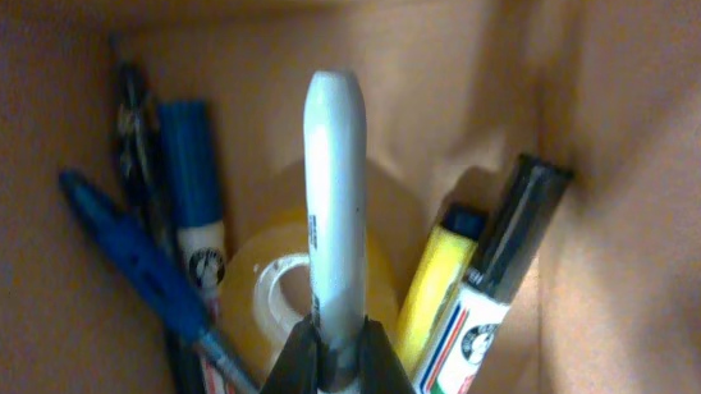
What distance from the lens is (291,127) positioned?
0.132 metres

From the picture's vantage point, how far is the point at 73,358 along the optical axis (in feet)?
0.340

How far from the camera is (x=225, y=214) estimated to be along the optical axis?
139 mm

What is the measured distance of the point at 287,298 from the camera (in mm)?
140

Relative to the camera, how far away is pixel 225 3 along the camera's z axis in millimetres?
108

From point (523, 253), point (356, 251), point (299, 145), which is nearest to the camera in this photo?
point (356, 251)

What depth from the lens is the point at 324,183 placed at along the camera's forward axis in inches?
2.88

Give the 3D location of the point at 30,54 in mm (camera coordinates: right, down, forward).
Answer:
(-76, -34, 96)

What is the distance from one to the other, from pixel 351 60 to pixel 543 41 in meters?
0.057

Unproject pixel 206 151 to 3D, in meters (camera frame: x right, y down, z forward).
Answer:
(-0.045, -0.014, 0.128)

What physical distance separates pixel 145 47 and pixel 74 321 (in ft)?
0.270

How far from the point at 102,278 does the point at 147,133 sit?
1.75 inches

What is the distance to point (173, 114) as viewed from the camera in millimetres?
122

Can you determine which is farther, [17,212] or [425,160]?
[425,160]

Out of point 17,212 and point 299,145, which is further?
point 299,145

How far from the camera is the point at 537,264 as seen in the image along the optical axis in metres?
0.140

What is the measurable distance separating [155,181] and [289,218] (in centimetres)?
4.3

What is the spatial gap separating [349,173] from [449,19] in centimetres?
7.5

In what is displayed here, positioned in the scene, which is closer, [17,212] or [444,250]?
[17,212]

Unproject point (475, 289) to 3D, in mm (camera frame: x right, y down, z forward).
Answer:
(34, 25, 114)

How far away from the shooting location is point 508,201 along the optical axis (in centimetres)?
11.2

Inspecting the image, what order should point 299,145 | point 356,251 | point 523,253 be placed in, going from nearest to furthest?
point 356,251 → point 523,253 → point 299,145

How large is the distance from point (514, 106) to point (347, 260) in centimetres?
8.2
